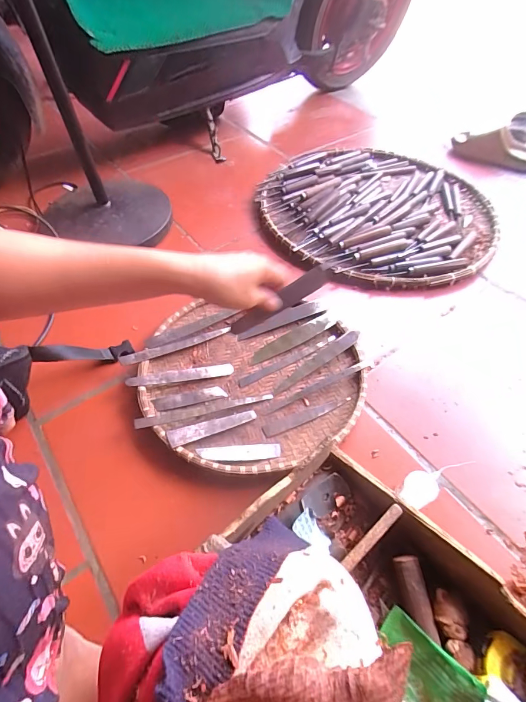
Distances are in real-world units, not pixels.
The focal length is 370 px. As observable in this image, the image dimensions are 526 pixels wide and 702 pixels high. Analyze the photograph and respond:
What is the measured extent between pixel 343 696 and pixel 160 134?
1247mm

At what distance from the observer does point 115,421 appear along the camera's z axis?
0.535 meters

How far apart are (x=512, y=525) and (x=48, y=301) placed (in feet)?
1.863

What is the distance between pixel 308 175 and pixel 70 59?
0.563m

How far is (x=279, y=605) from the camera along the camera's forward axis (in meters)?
0.255

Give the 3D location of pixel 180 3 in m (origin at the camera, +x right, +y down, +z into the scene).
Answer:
(-0.168, -0.710, 0.752)

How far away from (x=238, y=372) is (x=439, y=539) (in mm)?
345

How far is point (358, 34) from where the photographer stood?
1053 millimetres

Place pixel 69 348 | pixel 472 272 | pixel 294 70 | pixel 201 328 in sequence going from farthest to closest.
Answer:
1. pixel 294 70
2. pixel 472 272
3. pixel 201 328
4. pixel 69 348

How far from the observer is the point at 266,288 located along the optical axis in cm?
40.4

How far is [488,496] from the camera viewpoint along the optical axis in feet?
1.548

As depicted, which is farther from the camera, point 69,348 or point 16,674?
point 69,348

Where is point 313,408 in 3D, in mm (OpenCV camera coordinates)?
(76, 85, 547)

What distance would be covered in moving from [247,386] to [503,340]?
0.444 m

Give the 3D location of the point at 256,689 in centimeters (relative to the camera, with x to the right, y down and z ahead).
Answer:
(-0.3, 16.4, 17.8)

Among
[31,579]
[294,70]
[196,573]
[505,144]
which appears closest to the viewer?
[31,579]

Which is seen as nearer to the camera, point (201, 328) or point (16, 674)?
point (16, 674)

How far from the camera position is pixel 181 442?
1.602ft

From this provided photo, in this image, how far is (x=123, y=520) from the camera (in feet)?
1.554

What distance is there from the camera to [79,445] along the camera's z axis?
0.523 metres

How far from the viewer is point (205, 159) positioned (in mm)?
998

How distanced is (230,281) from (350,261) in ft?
1.405

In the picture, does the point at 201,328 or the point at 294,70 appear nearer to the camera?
the point at 201,328
